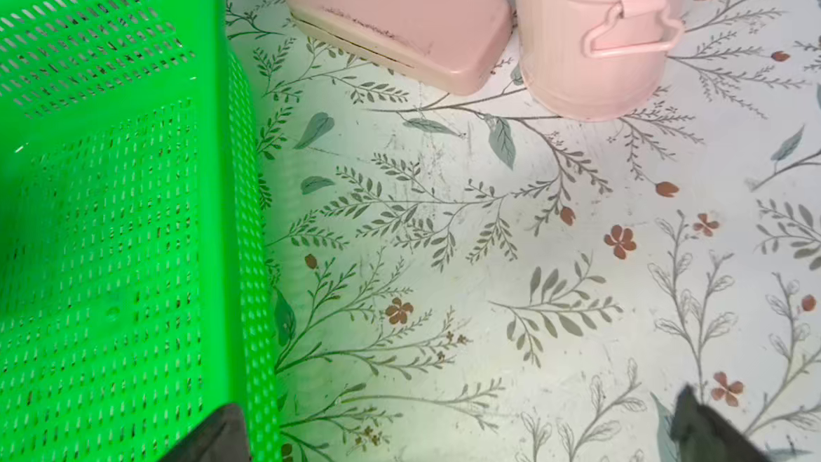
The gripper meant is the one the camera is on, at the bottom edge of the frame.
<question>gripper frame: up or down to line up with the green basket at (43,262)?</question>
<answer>Down</answer>
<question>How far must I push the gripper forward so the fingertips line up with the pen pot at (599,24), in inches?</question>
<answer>Roughly 6.4 in</answer>
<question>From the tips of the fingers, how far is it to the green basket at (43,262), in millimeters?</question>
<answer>Roughly 358 mm</answer>
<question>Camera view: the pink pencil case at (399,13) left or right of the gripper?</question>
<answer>Left</answer>
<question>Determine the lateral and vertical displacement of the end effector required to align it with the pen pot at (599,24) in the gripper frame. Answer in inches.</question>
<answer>Right 2.3 in / up 1.7 in</answer>
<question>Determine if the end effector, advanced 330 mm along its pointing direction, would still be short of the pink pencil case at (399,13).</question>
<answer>Nope</answer>
